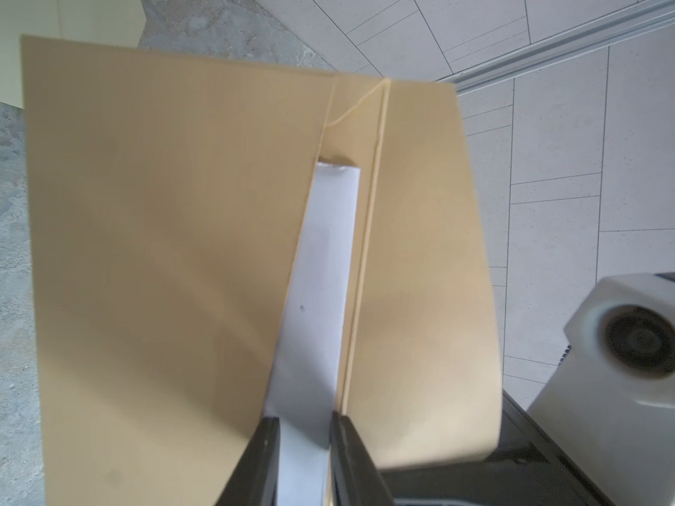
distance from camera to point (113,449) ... 9.1 cm
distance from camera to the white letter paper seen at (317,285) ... 8.6 cm
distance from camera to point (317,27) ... 50.5 cm
